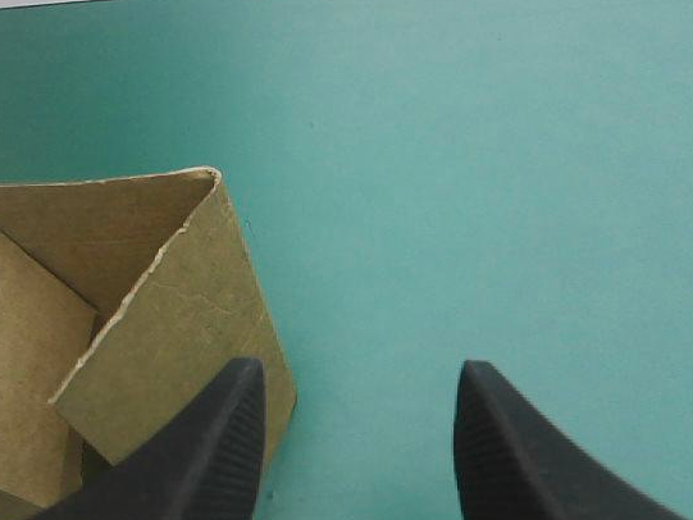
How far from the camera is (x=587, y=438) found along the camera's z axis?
0.356 m

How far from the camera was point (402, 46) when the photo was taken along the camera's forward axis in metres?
0.473

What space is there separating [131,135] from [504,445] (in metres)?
0.435

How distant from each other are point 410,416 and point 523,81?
0.823ft

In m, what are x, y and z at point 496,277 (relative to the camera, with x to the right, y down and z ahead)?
(0.094, 0.011, 0.398)

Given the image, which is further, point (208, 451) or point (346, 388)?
point (346, 388)

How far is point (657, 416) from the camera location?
0.357 metres

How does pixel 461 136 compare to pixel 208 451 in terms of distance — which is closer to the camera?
pixel 208 451

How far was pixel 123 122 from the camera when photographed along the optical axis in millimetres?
474

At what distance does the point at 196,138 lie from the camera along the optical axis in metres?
0.462

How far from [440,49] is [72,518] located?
1.478 ft

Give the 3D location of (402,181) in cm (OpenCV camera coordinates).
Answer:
(3.9, -5.4, 43.1)

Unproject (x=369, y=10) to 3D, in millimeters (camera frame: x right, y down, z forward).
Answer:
(18, -194, 488)

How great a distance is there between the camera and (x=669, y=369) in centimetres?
36.7

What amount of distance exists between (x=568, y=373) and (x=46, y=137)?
1.311ft

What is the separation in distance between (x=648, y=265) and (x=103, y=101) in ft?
1.321

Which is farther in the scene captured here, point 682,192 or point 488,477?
point 682,192

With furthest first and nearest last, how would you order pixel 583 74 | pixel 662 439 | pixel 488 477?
pixel 583 74
pixel 662 439
pixel 488 477

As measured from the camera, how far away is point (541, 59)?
45.7 cm

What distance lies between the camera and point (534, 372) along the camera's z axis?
0.373 meters

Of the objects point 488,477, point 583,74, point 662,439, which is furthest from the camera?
point 583,74

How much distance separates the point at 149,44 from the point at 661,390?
0.437 meters

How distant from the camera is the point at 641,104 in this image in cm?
43.6
